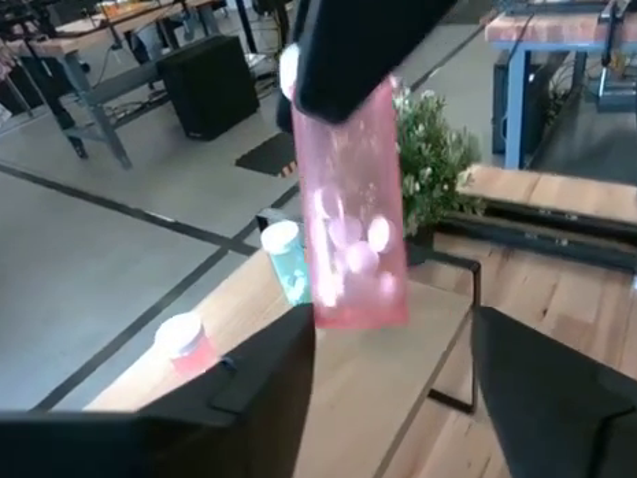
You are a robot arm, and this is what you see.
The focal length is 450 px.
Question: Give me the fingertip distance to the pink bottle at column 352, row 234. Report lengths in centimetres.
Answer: 2.7 cm

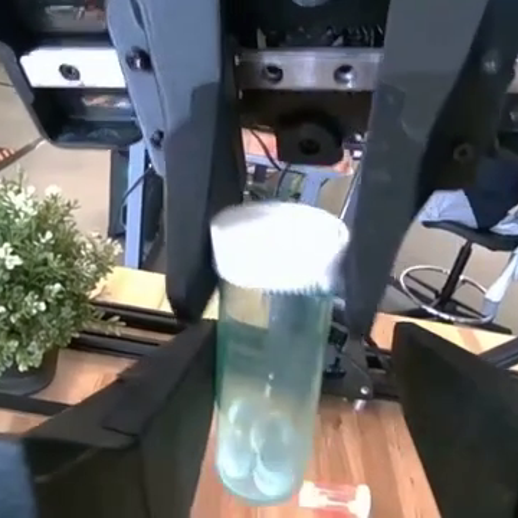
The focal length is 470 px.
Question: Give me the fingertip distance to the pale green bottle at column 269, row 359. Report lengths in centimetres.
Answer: 1.4 cm

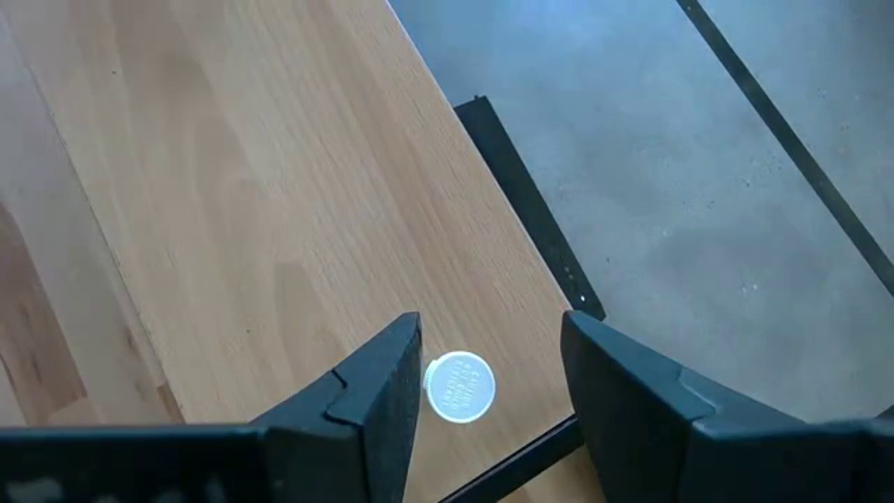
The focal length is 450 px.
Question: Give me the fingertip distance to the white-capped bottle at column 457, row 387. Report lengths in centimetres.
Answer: 7.0 cm

